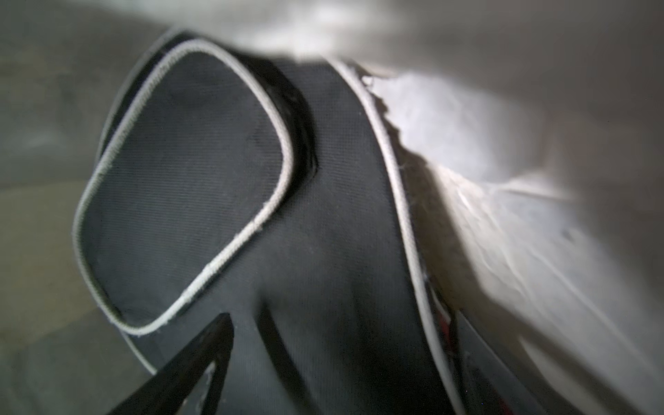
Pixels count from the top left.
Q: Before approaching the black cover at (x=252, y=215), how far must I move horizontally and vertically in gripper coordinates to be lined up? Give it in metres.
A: left by 0.03 m; up by 0.04 m
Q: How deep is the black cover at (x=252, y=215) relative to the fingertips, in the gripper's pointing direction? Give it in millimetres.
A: 24 mm
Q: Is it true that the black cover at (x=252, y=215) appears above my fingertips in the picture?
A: yes
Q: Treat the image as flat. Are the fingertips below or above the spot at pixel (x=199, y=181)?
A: below
